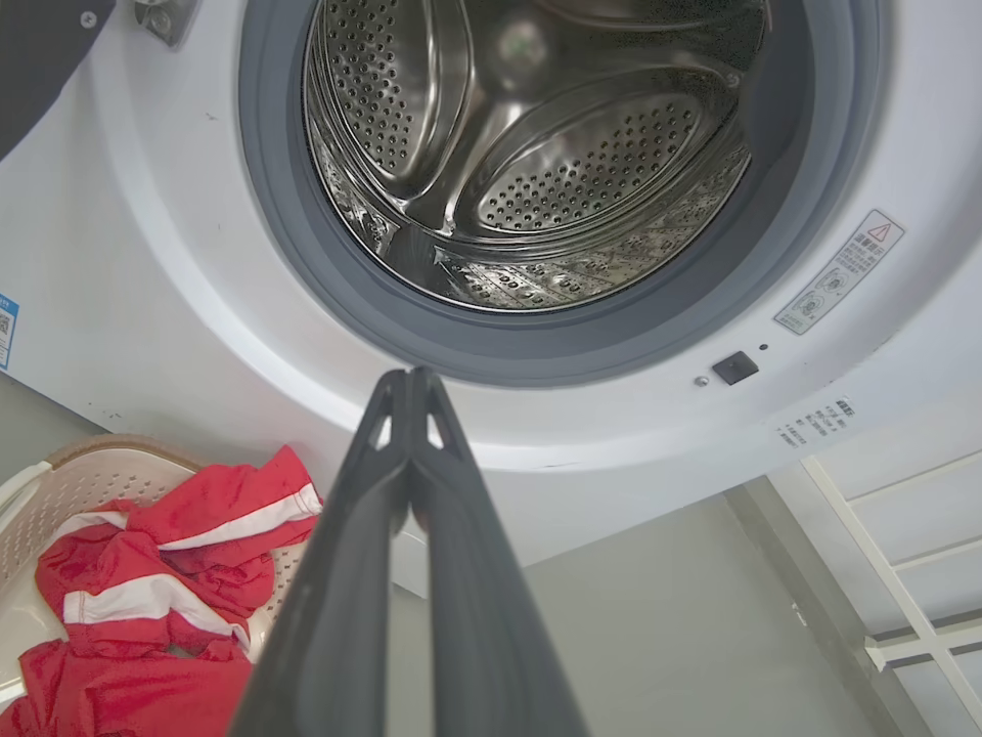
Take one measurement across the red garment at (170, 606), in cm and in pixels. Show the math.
Real size ~ 18.8 cm
Edge pixels: (45, 553), (248, 640)
Apparent size = sqrt((248 - 45)**2 + (640 - 553)**2) = 221 px
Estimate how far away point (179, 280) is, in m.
0.364
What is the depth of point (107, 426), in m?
0.499
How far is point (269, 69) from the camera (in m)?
0.279
